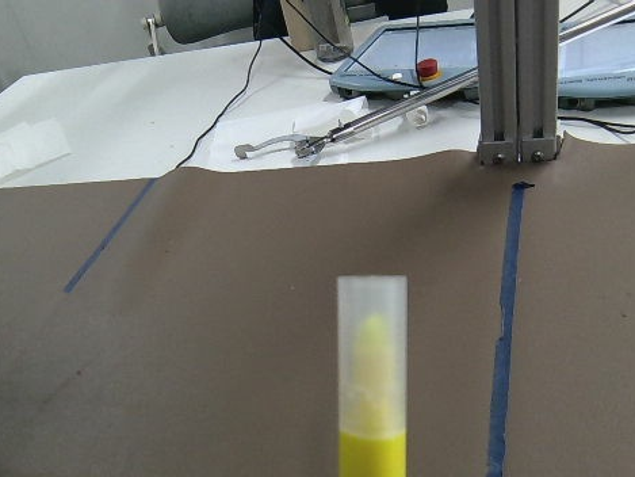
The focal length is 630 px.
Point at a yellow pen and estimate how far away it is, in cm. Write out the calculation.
Location: (373, 301)
Edges: (340, 463), (405, 463)
Span in the image = 405 − 340 = 65 px
Actual span ≈ 1.4 cm
Distance from the camera = focal length × actual span / span in the image = 630 × 1.4 / 65 = 13.6 cm
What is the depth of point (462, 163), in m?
0.582
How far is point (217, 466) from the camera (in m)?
0.399
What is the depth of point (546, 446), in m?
0.354
